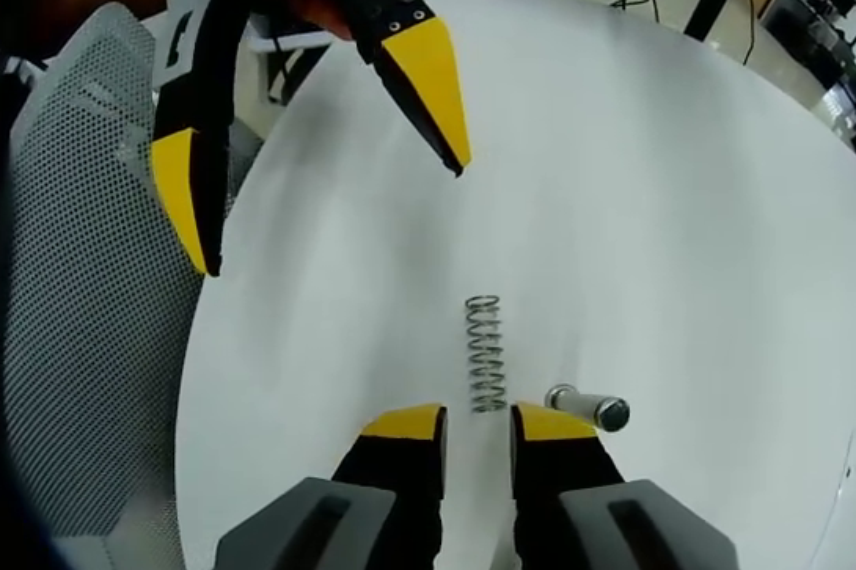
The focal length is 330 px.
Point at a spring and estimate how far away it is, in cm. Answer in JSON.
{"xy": [487, 385], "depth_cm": 14.2}
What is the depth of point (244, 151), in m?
0.18
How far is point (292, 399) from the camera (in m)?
0.14
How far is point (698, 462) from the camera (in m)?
0.13
